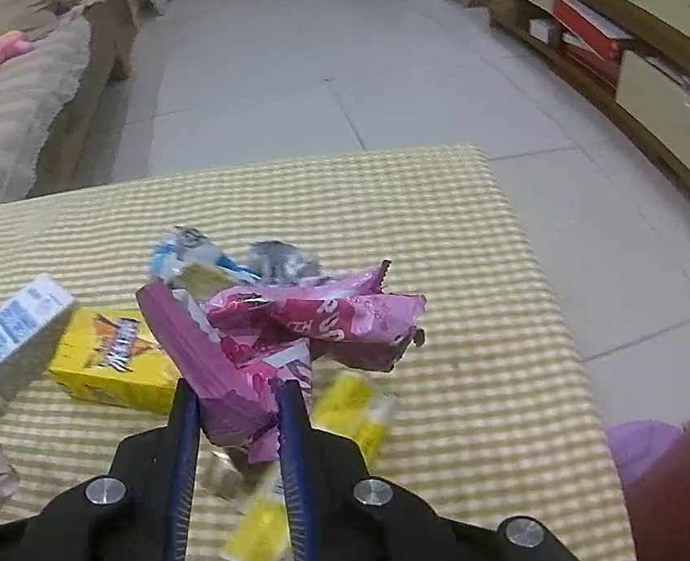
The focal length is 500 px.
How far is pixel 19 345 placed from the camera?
0.292m

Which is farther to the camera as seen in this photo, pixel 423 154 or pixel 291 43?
pixel 291 43

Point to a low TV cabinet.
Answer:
(684, 83)

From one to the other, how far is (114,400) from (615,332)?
0.882m

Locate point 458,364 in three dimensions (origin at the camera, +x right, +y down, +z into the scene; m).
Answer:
(0.074, 0.053, 0.315)

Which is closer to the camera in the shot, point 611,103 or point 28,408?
point 28,408

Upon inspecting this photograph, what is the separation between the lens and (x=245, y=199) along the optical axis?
43.8 cm

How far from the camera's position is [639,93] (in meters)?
1.141

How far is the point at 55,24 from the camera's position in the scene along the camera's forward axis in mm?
1216

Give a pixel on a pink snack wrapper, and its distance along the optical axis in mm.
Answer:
[300, 320], 148 mm

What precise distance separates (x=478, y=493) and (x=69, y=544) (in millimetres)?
242

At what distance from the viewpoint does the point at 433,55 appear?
5.552 ft

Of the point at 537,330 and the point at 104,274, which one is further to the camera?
the point at 104,274

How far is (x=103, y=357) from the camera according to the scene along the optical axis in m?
0.287

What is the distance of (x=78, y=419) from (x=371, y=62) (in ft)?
5.432

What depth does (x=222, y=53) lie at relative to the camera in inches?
73.35

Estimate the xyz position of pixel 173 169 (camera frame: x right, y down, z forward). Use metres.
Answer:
(-0.457, -0.303, 1.285)

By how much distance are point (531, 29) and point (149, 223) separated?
1.677 m

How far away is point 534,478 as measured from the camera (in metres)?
0.260
